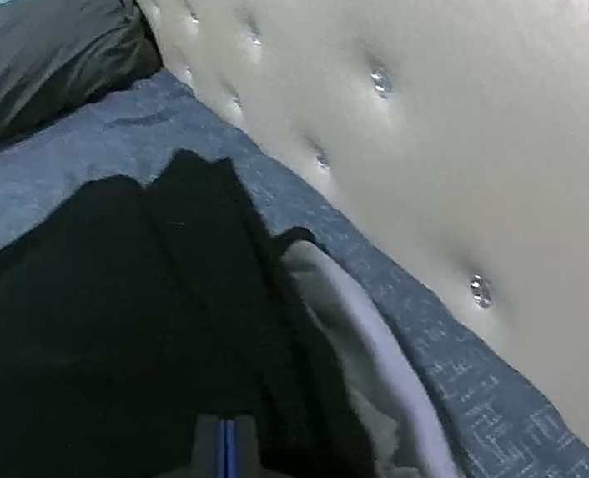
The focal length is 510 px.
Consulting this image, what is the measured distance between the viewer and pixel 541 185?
0.699 feet

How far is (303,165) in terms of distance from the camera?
463 mm

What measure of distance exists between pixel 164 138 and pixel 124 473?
1.806ft

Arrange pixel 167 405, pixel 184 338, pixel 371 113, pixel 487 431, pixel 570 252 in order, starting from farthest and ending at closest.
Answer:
pixel 371 113 → pixel 487 431 → pixel 570 252 → pixel 184 338 → pixel 167 405

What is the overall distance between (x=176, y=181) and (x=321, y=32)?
0.160 meters

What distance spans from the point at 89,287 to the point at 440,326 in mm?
205

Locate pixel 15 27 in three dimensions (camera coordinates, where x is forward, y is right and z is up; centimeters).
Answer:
(73.7, -46.5, 38.5)

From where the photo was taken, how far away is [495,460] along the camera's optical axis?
0.224 metres

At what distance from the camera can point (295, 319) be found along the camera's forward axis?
0.582 ft

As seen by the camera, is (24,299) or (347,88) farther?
(347,88)

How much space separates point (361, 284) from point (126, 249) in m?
0.182

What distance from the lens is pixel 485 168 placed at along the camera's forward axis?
244 mm

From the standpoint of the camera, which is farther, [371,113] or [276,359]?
[371,113]

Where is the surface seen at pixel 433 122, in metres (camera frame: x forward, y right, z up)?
(0.269, 0.077, 0.065)

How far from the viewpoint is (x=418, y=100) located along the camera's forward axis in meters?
0.274

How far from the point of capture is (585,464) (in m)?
0.207

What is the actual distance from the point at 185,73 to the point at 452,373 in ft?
2.020

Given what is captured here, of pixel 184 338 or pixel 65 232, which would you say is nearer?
pixel 184 338

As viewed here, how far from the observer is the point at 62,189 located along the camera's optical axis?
23.87 inches

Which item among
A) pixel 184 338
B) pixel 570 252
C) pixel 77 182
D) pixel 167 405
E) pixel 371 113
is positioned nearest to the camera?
pixel 167 405

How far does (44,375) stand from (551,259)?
0.224 m

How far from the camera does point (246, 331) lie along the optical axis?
169 mm

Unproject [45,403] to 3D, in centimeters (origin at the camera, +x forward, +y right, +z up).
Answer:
(15.6, -8.6, -5.6)
